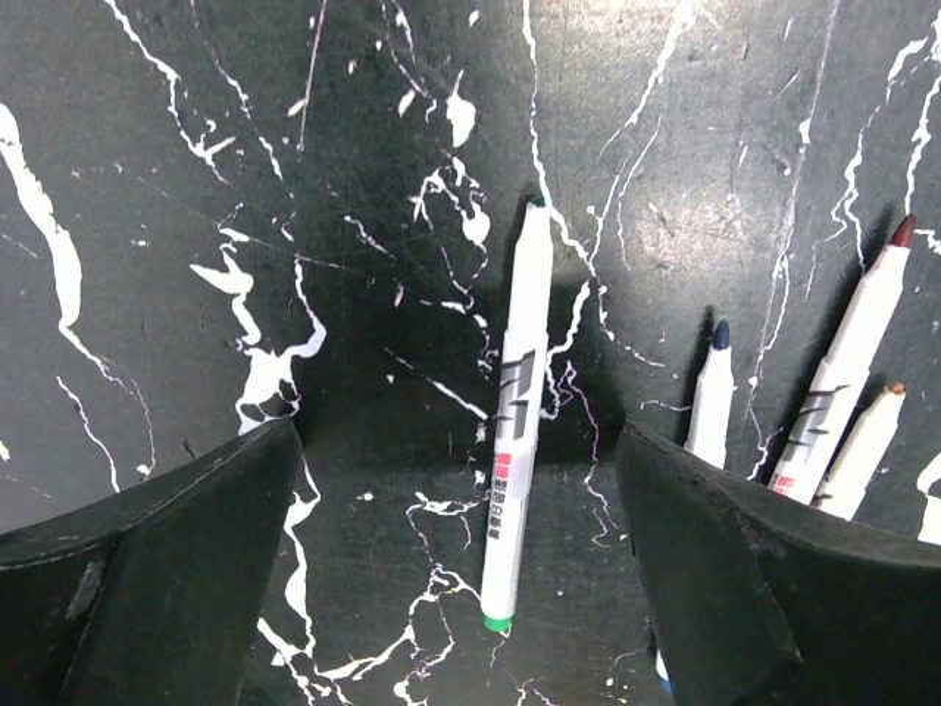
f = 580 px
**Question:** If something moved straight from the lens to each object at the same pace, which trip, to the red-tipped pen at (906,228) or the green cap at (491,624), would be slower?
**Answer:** the green cap

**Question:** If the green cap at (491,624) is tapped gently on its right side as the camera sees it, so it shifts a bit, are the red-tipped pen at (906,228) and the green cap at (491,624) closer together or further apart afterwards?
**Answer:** further apart

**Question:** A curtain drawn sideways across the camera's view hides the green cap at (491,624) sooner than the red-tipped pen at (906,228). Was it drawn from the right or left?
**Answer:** left

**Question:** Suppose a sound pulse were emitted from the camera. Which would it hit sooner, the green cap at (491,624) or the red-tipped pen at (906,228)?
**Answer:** the red-tipped pen

